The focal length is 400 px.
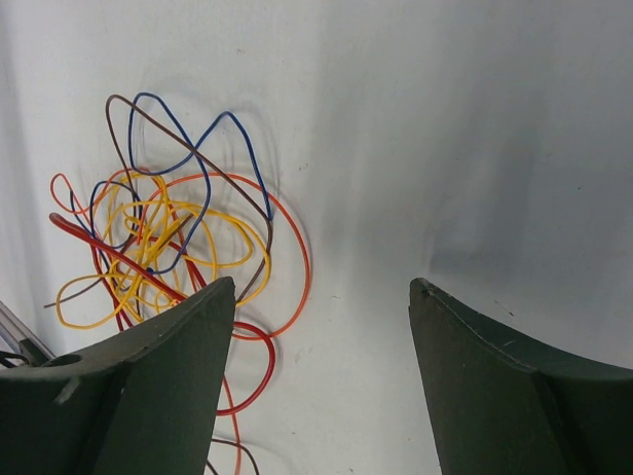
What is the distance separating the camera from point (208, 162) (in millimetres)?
202

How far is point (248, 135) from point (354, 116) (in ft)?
0.209

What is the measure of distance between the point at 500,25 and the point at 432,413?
0.400ft

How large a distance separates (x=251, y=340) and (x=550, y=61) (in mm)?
197

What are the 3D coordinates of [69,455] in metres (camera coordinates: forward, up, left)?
(0.059, -0.032, 0.036)

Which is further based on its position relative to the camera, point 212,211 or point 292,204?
point 212,211

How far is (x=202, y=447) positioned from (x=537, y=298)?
0.379 feet

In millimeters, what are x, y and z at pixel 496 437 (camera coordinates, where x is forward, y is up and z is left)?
(73, -37, -34)

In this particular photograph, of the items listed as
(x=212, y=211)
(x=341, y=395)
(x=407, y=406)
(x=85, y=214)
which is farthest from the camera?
(x=85, y=214)

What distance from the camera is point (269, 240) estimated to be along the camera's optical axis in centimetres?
20.8

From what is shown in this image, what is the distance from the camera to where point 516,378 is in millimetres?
66

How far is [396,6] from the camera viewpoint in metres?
0.144

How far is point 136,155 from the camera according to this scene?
27.5 cm

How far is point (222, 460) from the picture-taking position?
28.7cm

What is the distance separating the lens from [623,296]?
119 millimetres

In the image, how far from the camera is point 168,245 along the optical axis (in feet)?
0.866

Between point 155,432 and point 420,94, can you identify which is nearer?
point 155,432

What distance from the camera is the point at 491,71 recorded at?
129 millimetres

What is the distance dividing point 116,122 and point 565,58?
0.272 meters

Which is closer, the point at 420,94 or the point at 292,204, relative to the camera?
the point at 420,94

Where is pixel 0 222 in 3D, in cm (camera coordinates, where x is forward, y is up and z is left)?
(51.2, 1.9, 40.1)

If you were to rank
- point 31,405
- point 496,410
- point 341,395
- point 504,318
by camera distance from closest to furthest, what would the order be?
point 31,405, point 496,410, point 504,318, point 341,395

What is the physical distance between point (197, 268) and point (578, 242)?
0.667ft
